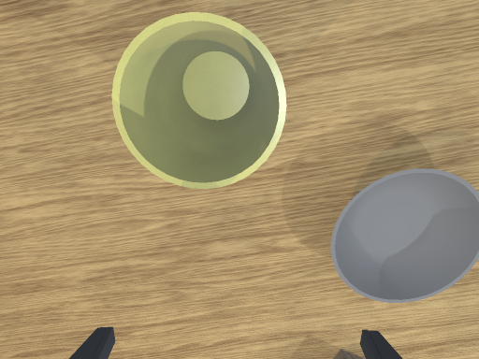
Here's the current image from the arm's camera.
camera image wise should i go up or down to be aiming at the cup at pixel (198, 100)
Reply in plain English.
Direction: up.
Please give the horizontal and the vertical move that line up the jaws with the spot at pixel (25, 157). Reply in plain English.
15.8 cm left and 4.0 cm up in the gripper's own frame.
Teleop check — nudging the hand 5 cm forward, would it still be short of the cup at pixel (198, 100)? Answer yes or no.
Yes
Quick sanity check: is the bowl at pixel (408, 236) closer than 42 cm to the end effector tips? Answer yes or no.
Yes
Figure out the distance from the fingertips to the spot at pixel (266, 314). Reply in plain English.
The spot at pixel (266, 314) is 16.7 cm away.
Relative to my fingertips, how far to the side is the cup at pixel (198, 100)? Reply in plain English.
Just about 2.7 cm left.
